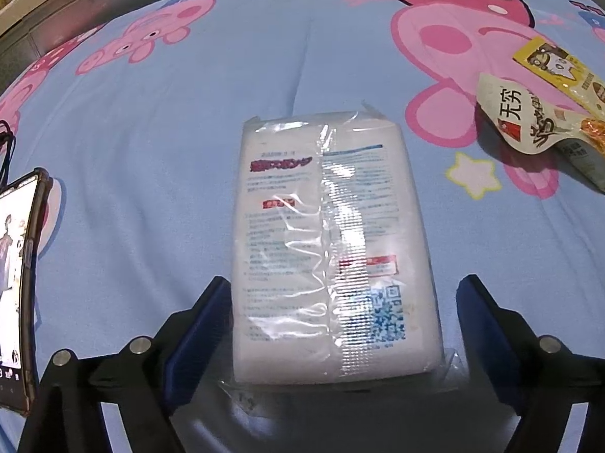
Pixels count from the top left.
In terms of width, is the white tissue pack at (336, 299) smaller than 3 cm? Answer: No
To put the blue cartoon-pig cloth at (134, 113) where the white tissue pack at (336, 299) is, should it go right or left in the photo? Answer: Right
Is the white tissue pack at (336, 299) supposed to come closer to the camera or go farther from the camera to get to the blue cartoon-pig cloth at (134, 113)? Answer: Farther
quick one: does the yellow packet at (565, 72) move right or left to get to the white tissue pack at (336, 299)? Answer: Left
To head to the yellow packet at (565, 72), should the white tissue pack at (336, 299) move down or up in the image? Answer: Up
hey, quick one: if someone slid the yellow packet at (565, 72) over to the white tissue pack at (336, 299), would it be getting closer to the camera or farther from it? Answer: Closer
